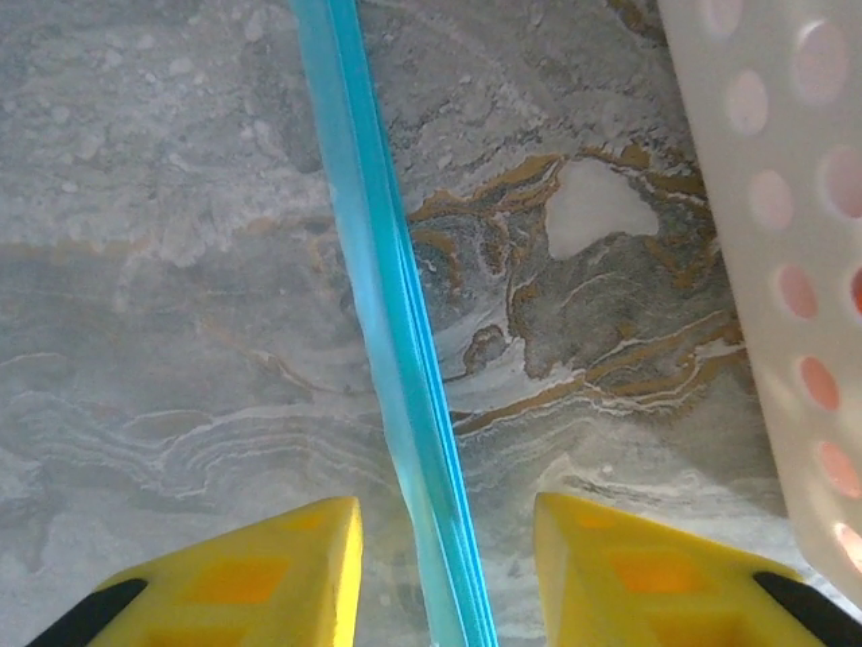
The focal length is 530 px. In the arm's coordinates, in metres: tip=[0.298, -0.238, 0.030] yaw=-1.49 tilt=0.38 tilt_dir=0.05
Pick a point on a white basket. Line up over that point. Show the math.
White basket: pixel (768, 68)
Going straight down, the gripper lands at: (444, 496)
Gap right in the picture ≈ 0.043 m
Gap up in the picture ≈ 0.070 m
Picture right, in the arm's axes = (cos(yaw), sin(yaw)) = (cos(-1.49), sin(-1.49)) = (0.081, -0.997)
Picture up, in the arm's axes = (-sin(yaw), cos(yaw)) = (0.997, 0.081)
Move = gap right · picture right + gap up · picture up = 0.043 · (0.081, -0.997) + 0.070 · (0.997, 0.081) = (0.073, -0.037) m
Target = tip + move = (0.298, -0.238) + (0.073, -0.037) = (0.371, -0.275) m
Length of the move = √(0.073² + (-0.037)²) = 0.082 m
Lined up before the move (within 0.02 m)? 0.082 ≥ 0.02, so no
